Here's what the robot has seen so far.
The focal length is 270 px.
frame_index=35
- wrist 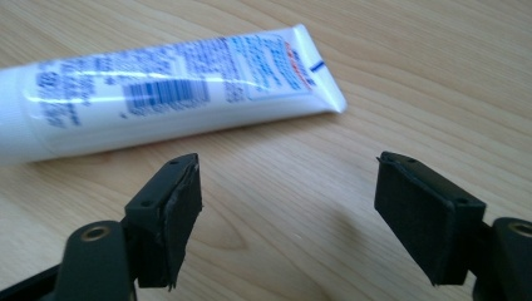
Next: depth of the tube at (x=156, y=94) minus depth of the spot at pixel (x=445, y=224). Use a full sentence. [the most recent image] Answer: The range offset of the tube at (x=156, y=94) beyond the spot at pixel (x=445, y=224) is 4.4 centimeters.
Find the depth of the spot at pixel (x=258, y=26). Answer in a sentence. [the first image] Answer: The distance between the camera and the spot at pixel (x=258, y=26) comes out to 17.0 centimeters.
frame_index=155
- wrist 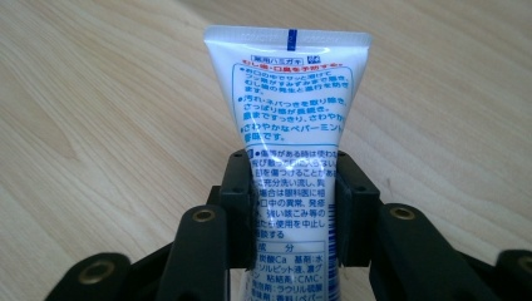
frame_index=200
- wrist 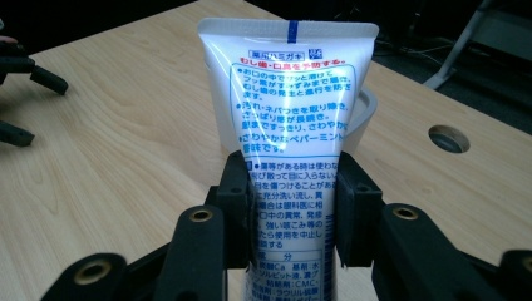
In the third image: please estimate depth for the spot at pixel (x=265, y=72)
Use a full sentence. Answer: As far as I can tell, the spot at pixel (x=265, y=72) is 8.4 centimeters from the camera.
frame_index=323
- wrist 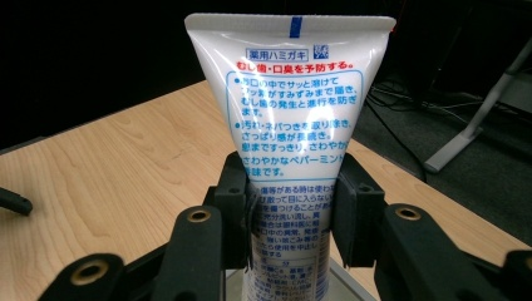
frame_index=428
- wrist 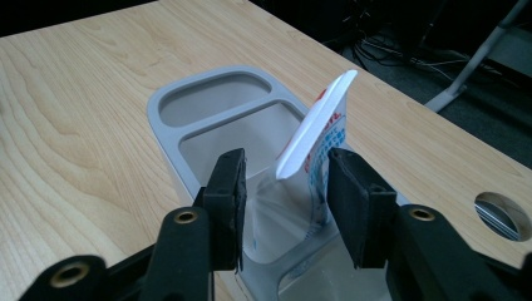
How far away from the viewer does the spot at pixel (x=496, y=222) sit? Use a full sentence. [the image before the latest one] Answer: The photo places the spot at pixel (x=496, y=222) at a depth of 112.5 centimeters.
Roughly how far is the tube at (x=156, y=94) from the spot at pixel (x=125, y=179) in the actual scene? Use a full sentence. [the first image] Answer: The real-world distance between the tube at (x=156, y=94) and the spot at pixel (x=125, y=179) is approximately 4.4 centimeters.
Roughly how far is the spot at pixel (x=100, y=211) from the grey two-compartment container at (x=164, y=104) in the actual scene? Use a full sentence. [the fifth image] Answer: The real-world distance between the spot at pixel (x=100, y=211) and the grey two-compartment container at (x=164, y=104) is approximately 13.2 centimeters.
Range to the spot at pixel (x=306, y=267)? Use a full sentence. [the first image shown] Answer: As far as I can tell, the spot at pixel (x=306, y=267) is 11.0 centimeters from the camera.
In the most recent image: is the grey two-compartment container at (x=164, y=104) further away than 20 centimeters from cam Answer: no
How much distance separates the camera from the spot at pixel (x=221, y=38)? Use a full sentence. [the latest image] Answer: Seen from the camera, the spot at pixel (x=221, y=38) lies at a depth of 39.8 centimeters.
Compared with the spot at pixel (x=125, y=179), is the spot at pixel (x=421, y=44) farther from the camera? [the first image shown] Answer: yes
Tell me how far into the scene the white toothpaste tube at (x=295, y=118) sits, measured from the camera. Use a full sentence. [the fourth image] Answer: The white toothpaste tube at (x=295, y=118) is at a depth of 7.8 centimeters.
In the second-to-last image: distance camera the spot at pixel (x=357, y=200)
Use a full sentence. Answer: The spot at pixel (x=357, y=200) is at a depth of 7.2 centimeters.
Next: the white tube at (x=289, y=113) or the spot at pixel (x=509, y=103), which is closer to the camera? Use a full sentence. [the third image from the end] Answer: Out of the white tube at (x=289, y=113) and the spot at pixel (x=509, y=103), closest to the camera is the white tube at (x=289, y=113).
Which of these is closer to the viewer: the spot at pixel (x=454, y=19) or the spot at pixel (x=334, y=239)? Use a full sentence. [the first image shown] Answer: Of the spot at pixel (x=454, y=19) and the spot at pixel (x=334, y=239), nearest the camera position is the spot at pixel (x=334, y=239).
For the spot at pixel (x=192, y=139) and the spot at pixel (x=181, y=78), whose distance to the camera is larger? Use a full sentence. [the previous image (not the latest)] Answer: Comparing the spot at pixel (x=192, y=139) with the spot at pixel (x=181, y=78), the object at greater depth is the spot at pixel (x=181, y=78).
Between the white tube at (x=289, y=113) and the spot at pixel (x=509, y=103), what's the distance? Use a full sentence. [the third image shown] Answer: Going straight from the white tube at (x=289, y=113) to the spot at pixel (x=509, y=103) covers 194.6 centimeters.
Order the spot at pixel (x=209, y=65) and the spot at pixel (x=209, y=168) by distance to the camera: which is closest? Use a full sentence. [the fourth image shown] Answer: In the depth comparison of the spot at pixel (x=209, y=65) and the spot at pixel (x=209, y=168), the closer one is the spot at pixel (x=209, y=65).
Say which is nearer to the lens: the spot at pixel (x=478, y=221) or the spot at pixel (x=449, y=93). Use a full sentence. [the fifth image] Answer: When the spot at pixel (x=478, y=221) and the spot at pixel (x=449, y=93) are compared by distance to the camera, the closer is the spot at pixel (x=478, y=221).
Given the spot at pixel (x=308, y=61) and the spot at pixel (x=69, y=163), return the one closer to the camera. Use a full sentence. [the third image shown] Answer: The spot at pixel (x=308, y=61) and the spot at pixel (x=69, y=163) differ in depth, and the closer of them is the spot at pixel (x=308, y=61).
